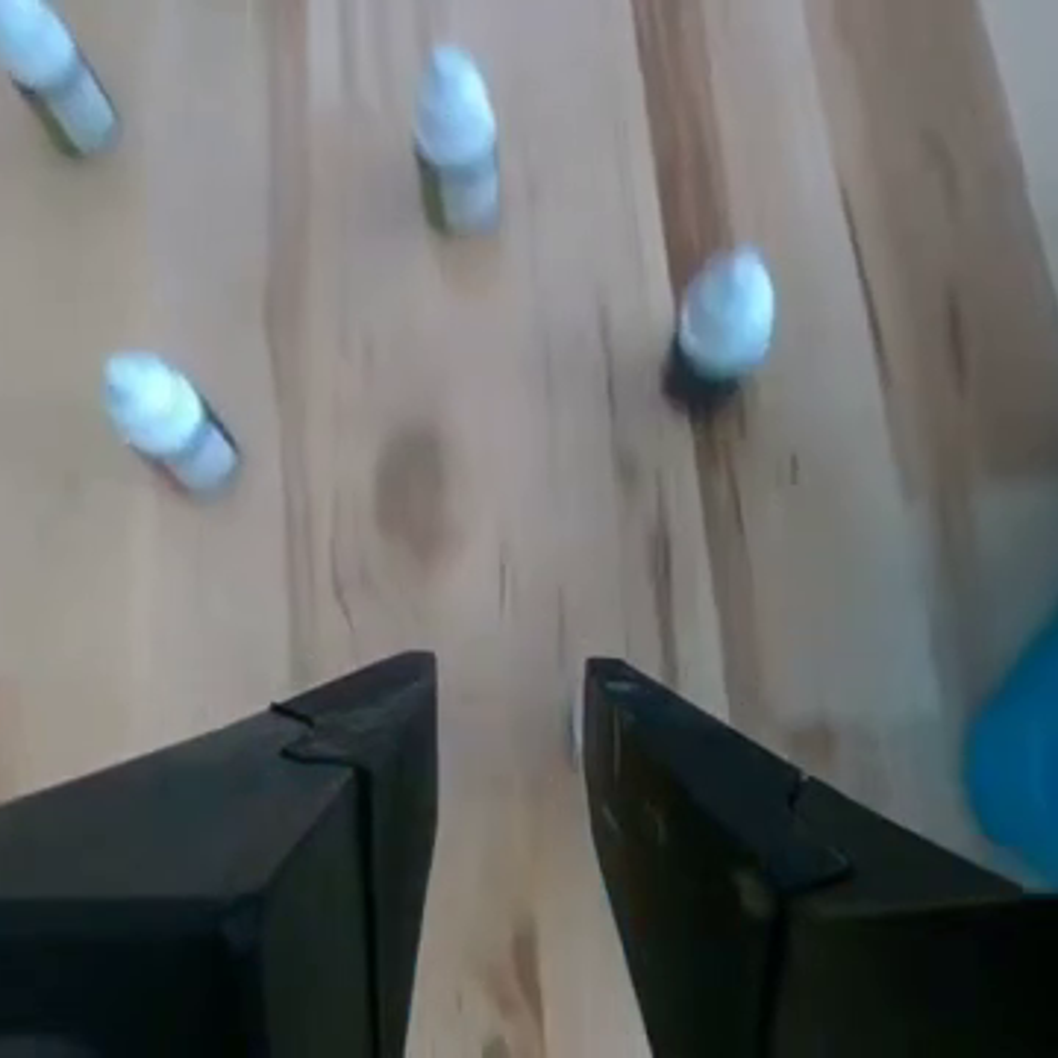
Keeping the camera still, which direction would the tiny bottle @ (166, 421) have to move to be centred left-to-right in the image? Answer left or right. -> right
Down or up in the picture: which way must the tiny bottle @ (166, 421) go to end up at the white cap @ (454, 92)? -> up
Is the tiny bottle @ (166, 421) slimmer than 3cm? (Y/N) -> Y
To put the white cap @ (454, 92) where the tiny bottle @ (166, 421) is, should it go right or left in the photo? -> left
